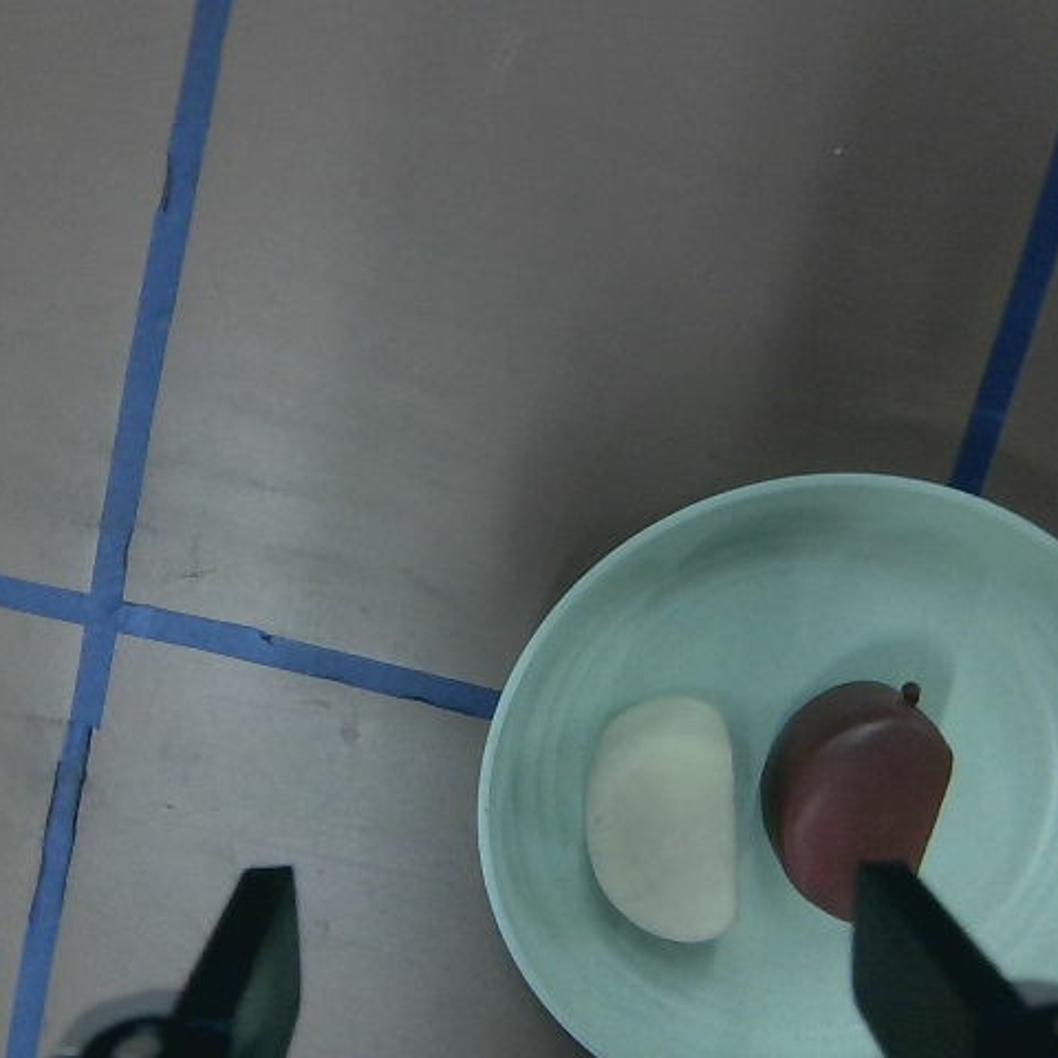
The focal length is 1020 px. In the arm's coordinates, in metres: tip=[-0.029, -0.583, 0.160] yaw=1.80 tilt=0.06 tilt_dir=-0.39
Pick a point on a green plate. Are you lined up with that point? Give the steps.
Green plate: pixel (785, 589)
Spot straight below the gripper: (551, 661)
Offset right in the image ≈ 0.070 m
Offset up in the image ≈ 0.017 m
Image right, in the arm's axes = (cos(yaw), sin(yaw)) = (cos(1.80), sin(1.80)) = (-0.227, 0.974)
Image up, in the arm's axes = (-sin(yaw), cos(yaw)) = (-0.974, -0.227)
Move = offset right × image right + offset up × image up = 0.070 × (-0.227, 0.974) + 0.017 × (-0.974, -0.227) = (-0.032, 0.064) m
Goal = tip + move = (-0.029, -0.583) + (-0.032, 0.064) = (-0.061, -0.519) m
Length of the move = √((-0.032)² + 0.064²) = 0.072 m
Lined up (within 0.02 m)? 0.072 ≥ 0.02, so no
